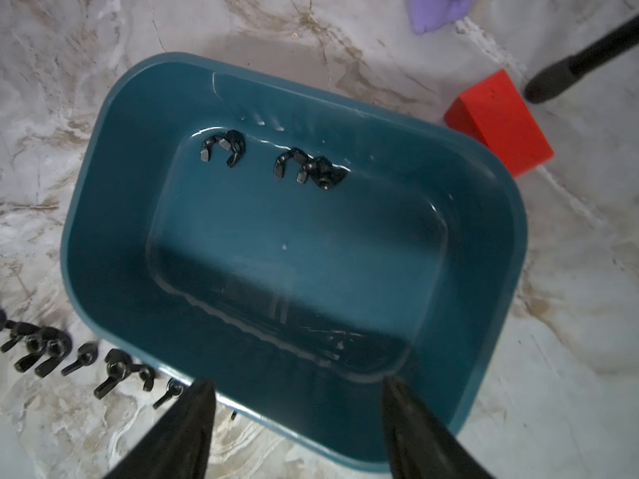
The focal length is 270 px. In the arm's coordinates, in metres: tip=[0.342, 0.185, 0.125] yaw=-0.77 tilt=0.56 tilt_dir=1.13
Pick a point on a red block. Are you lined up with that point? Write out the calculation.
Red block: pixel (489, 113)
Going straight down, the gripper lands at: (328, 322)
Gap right in the image ≈ 0.098 m
Gap up in the image ≈ 0.126 m
Image right, in the arm's axes = (cos(yaw), sin(yaw)) = (cos(-0.77), sin(-0.77)) = (0.718, -0.696)
Image up, in the arm's axes = (-sin(yaw), cos(yaw)) = (0.696, 0.718)
Move = gap right · image right + gap up · image up = 0.098 · (0.718, -0.696) + 0.126 · (0.696, 0.718) = (0.158, 0.022) m
Target = tip + move = (0.342, 0.185) + (0.158, 0.022) = (0.500, 0.207) m
Distance to move = √(0.158² + 0.022²) = 0.160 m
Lined up (within 0.02 m)? 0.160 ≥ 0.02, so no
